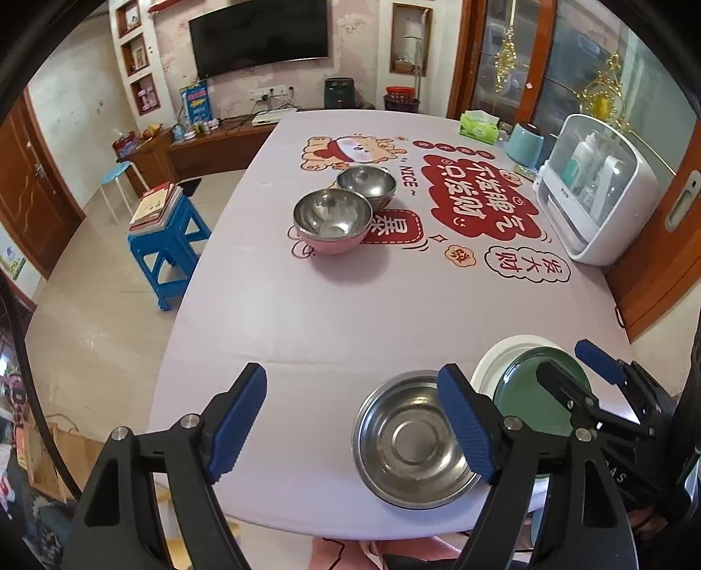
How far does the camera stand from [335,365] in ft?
1.108

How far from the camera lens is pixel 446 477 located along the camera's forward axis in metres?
0.251

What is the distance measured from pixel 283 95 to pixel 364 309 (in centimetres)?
222.2

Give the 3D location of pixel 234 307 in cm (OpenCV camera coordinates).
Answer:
(-17.5, 1.3, 38.3)

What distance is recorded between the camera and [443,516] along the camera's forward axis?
0.227 m

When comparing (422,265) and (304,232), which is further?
(422,265)

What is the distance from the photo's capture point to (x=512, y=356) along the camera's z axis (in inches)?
12.62

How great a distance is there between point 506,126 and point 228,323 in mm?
1071

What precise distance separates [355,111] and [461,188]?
57.1cm

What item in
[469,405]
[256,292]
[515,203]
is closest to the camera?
[469,405]

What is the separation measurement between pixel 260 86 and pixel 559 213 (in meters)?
2.295

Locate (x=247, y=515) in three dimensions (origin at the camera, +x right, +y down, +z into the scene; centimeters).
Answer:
(-12.2, 25.8, 22.5)

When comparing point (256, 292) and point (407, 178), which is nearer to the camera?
point (256, 292)

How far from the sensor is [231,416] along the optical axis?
0.080 meters

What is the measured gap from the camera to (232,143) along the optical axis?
1709 mm

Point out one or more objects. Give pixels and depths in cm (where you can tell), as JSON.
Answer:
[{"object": "green plate", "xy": [525, 407], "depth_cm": 26.7}, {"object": "table", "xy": [306, 315], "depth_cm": 37.6}, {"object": "clear lid", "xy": [600, 188]}, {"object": "smaller steel bowl", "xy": [367, 185], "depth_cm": 48.6}, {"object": "white plate", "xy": [495, 355], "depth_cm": 31.8}]

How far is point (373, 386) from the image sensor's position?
322mm

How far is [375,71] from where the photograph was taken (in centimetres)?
153.7
